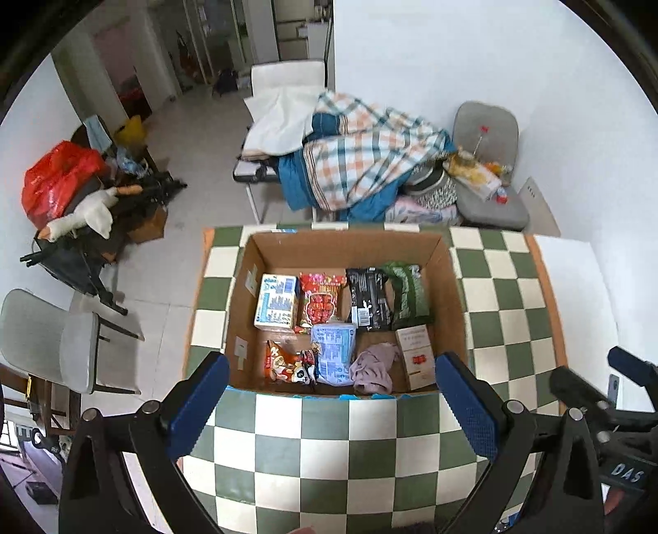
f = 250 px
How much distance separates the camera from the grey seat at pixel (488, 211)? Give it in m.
0.911

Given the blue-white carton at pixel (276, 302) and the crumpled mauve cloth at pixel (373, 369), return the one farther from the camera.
blue-white carton

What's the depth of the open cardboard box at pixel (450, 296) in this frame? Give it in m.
0.358

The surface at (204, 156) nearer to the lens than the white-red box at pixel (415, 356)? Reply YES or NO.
NO

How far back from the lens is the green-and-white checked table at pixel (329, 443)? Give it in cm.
34.4

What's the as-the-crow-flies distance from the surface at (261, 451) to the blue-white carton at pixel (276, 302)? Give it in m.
0.257

